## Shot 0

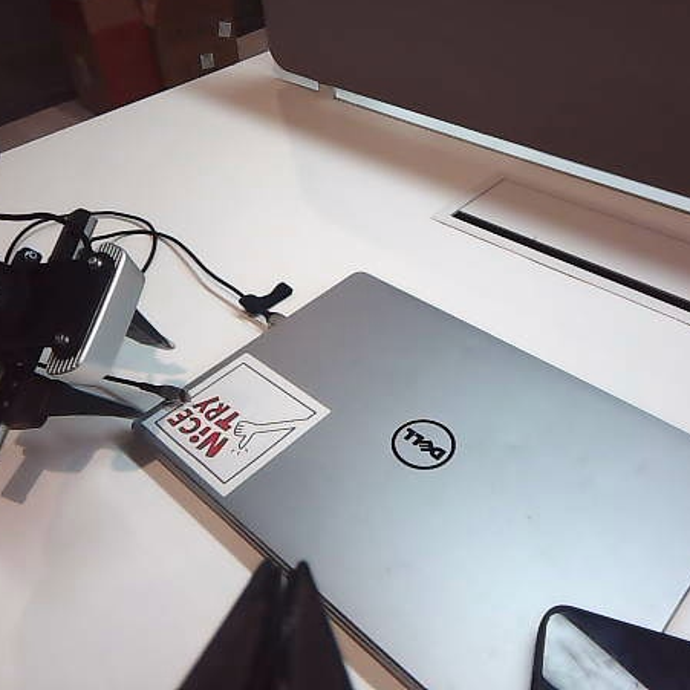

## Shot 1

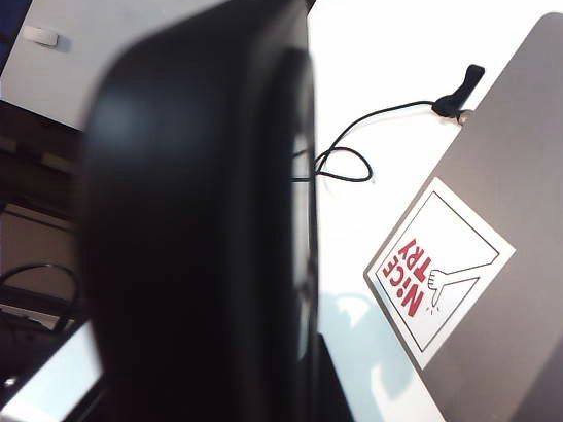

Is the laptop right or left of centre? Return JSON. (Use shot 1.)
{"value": "right"}

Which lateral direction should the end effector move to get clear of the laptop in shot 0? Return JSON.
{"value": "left"}

